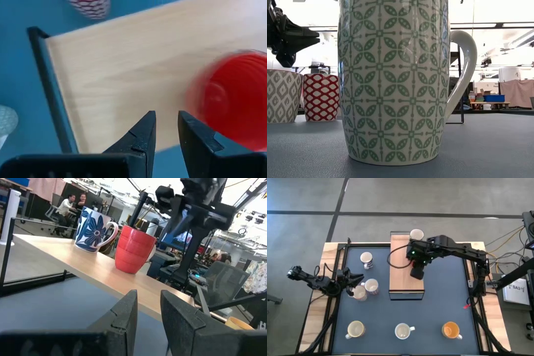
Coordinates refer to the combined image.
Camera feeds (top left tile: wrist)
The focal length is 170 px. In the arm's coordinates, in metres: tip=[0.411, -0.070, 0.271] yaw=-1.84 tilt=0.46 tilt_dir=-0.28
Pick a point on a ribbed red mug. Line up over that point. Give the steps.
Ribbed red mug: at (248, 100)
Going straight down, the gripper lands at: (162, 115)
Gap right in the image ≈ 0.108 m
Gap up in the image ≈ 0.019 m
Image right, in the arm's axes = (cos(yaw), sin(yaw)) = (cos(-1.84), sin(-1.84)) = (-0.266, -0.964)
Image up, in the arm's axes = (-sin(yaw), cos(yaw)) = (0.964, -0.266)
Move = gap right × image right + gap up × image up = 0.108 × (-0.266, -0.964) + 0.019 × (0.964, -0.266) = (-0.010, -0.109) m
Goal = tip + move = (0.411, -0.070) + (-0.010, -0.109) = (0.401, -0.179) m
Distance to move = √((-0.010)² + (-0.109)²) = 0.109 m
Lined up already (within 0.02 m)? 0.109 ≥ 0.02, so no
